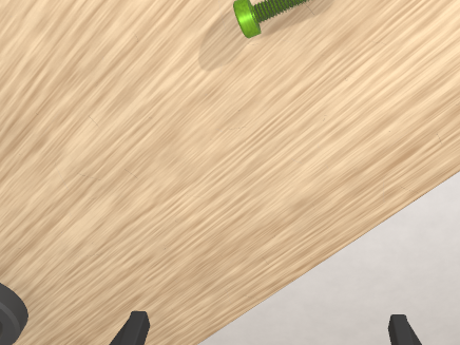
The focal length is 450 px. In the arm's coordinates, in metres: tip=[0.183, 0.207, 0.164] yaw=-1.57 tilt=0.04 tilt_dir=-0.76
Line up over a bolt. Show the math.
Bolt: at (288, 0)
Spot straight below the gripper: (274, 86)
Gap right in the image ≈ 0.009 m
Gap up in the image ≈ 0.058 m
Image right, in the arm's axes = (cos(yaw), sin(yaw)) = (cos(-1.57), sin(-1.57)) = (0.001, -1.000)
Image up, in the arm's axes = (-sin(yaw), cos(yaw)) = (1.000, 0.001)
Move = gap right × image right + gap up × image up = 0.009 × (0.001, -1.000) + 0.058 × (1.000, 0.001) = (0.058, -0.009) m
Goal = tip + move = (0.183, 0.207) + (0.058, -0.009) = (0.241, 0.198) m
Length of the move = √(0.058² + (-0.009)²) = 0.059 m
Lined up before moving (within 0.02 m)? 0.059 ≥ 0.02, so no
